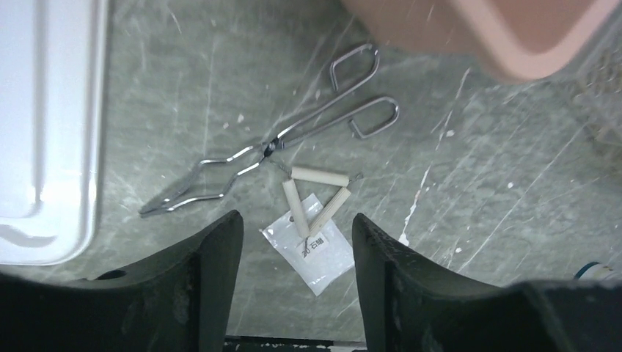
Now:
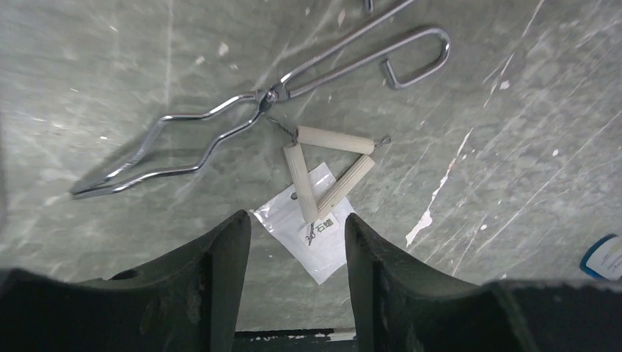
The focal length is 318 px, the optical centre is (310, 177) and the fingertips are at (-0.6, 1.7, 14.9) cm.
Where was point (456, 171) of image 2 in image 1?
[422, 200]
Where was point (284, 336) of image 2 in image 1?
[290, 344]
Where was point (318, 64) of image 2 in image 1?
[304, 124]
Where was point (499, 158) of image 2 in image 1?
[458, 190]
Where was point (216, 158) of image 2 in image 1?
[235, 190]
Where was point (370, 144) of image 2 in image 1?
[346, 178]
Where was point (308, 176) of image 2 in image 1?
[301, 203]
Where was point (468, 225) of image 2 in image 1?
[443, 248]
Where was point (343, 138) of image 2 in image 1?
[326, 174]
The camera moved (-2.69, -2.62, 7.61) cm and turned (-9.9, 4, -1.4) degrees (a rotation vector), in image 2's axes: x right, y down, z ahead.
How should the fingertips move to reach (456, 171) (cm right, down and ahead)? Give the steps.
In image 1: (422, 200)
Lens distortion: small
With the camera's turn undone = (422, 200) rotated by (9.9, -4, 1.4) degrees = (398, 147)
Disparity in x = 398 - 456 = -58 px
Pixels from centre = 398 - 310 = 88 px
Depth = (focal length * move right - pixels from centre * move ahead) / disparity = (318 * (-2.69) - 88 * 7.61) / (-58) = (-855.42 - 669.68) / (-58) = -1525.1 / (-58) = 26.3 cm
Right of the camera: about 12.2 cm
Down from the camera: about -0.6 cm
From the fingertips = (right, down, depth) - fingertips = (12.2, -0.6, 26.3) - (-0.6, 1.7, 14.9) = (12.8, -2.3, 11.4) cm
Between the fingers? no
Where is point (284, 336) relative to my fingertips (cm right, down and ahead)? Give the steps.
In image 1: (290, 344)
Lens distortion: small
With the camera's turn undone = (290, 344) rotated by (9.9, -4, 1.4) degrees = (267, 279)
Disparity in y = 279 - 336 = -57 px
Pixels from centre = 279 - 177 = 102 px
Depth = (focal length * move down - pixels from centre * move ahead) / disparity = (318 * (-2.62) - 102 * 7.61) / (-57) = (-833.16 - 776.22) / (-57) = -1609.38 / (-57) = 28.2 cm
Right of the camera = (x - centre x) * depth / focal length = (284 - 310) * 28.2 / 318 = -2.3 cm
Down from the camera = (y - centre y) * depth / focal length = (336 - 177) * 28.2 / 318 = 14.1 cm
From the fingertips = (right, down, depth) - fingertips = (-2.3, 14.1, 28.2) - (-0.6, 1.7, 14.9) = (-1.7, 12.4, 13.3) cm
Between the fingers? no
